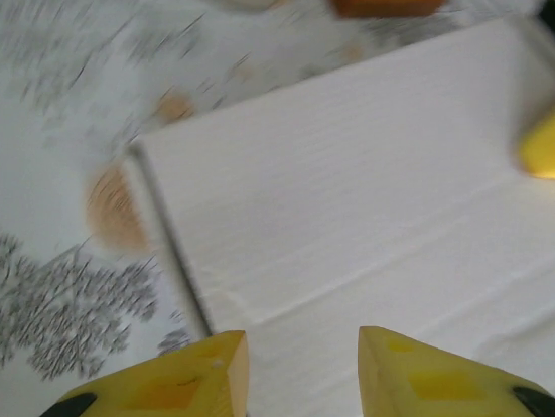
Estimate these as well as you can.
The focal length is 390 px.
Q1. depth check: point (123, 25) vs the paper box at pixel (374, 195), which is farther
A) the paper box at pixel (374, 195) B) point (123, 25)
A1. B)

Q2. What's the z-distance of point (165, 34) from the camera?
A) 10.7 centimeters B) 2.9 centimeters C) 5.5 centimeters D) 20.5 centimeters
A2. D)

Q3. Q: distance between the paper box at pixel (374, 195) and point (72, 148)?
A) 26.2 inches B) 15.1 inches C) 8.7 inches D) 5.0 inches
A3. D)

